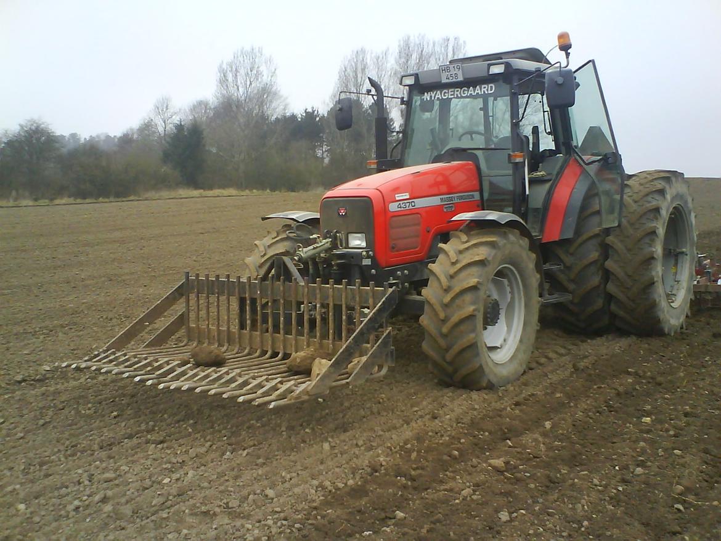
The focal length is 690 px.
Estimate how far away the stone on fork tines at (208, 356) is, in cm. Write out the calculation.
Edge pixels: (190, 356), (225, 356)
True span ≈ 24.1 cm
Span in pixels = 225 - 190 = 35 px
Distance = focal length × true span / span in pixels = 690 × 24.1 / 35 = 475.1 cm
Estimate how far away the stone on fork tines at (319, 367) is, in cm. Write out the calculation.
Edge pixels: (329, 360), (311, 380)
True span ≈ 16.7 cm
Span in pixels = √((329 - 311)² + (380 - 360)²) = 27 px
Distance = focal length × true span / span in pixels = 690 × 16.7 / 27 = 426.8 cm
